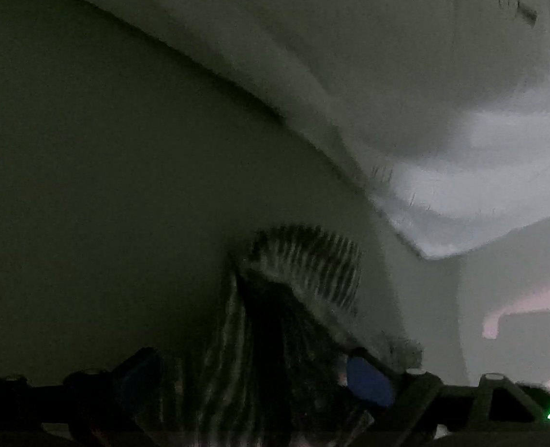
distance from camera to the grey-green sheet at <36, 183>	15.6 cm
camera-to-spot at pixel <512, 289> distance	67.1 cm
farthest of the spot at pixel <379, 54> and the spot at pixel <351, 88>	The spot at pixel <351, 88>
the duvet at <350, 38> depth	26.4 cm
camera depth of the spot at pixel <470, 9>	22.0 cm
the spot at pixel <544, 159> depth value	41.6 cm
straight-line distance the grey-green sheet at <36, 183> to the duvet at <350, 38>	24.8 cm
